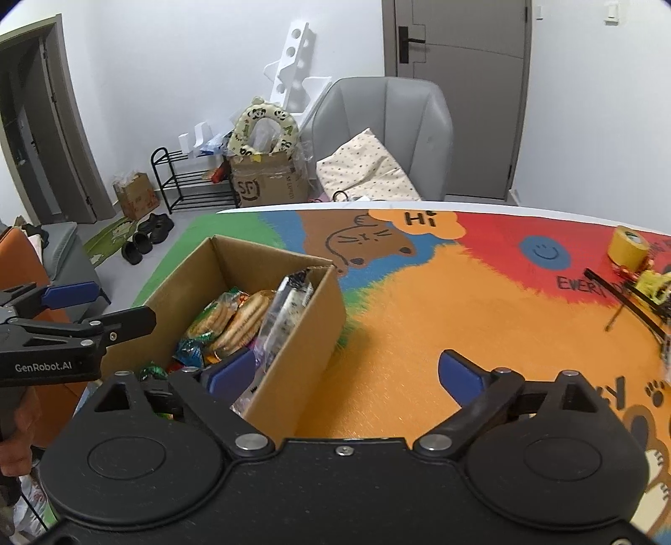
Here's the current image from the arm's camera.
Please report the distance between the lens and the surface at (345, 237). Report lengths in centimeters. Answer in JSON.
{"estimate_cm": 48.3}
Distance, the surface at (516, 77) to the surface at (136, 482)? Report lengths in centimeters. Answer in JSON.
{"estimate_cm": 211.0}
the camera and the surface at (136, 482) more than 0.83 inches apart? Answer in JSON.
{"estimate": true}
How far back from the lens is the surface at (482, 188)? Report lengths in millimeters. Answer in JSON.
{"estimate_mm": 1942}
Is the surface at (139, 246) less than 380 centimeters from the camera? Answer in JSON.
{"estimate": true}
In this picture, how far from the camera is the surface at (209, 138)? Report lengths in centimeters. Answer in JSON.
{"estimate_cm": 184.3}
